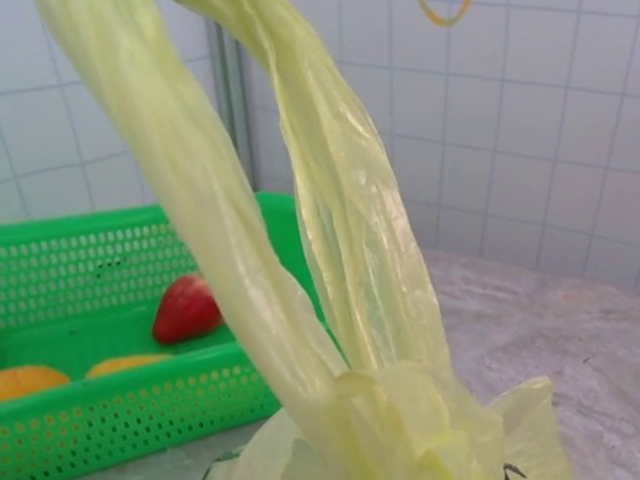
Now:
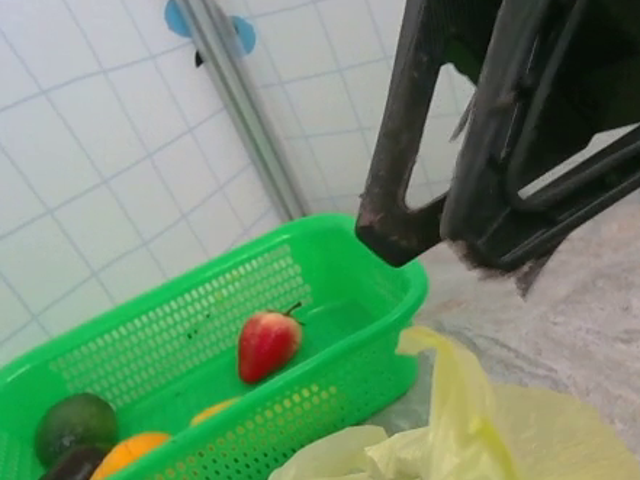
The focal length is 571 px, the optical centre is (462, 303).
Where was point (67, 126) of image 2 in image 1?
[39, 14]
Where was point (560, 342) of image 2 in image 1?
[492, 388]
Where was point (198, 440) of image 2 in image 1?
[111, 389]
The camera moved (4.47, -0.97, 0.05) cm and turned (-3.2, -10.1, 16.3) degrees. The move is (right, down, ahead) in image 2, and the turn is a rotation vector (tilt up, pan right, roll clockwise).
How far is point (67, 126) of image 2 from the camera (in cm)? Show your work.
In image 1: (39, 14)
Lens distortion: too large to triangulate
Depth ≈ 57.8 cm
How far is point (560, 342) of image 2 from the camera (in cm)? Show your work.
In image 1: (492, 388)
Lens distortion: small
With the camera's turn undone = (492, 388) rotated by (3.2, 10.1, -16.3) degrees = (612, 331)
Shift in x = 612 − 560 = 52 px
Pixels from centre = 612 − 462 = 150 px
Depth = (focal length × move right − pixels from centre × move ahead) ÷ shift = (571 × 4.47 − 150 × 0.05) ÷ 52 = (2552.37 − 7.5) ÷ 52 = 2544.87 ÷ 52 = 48.9 cm
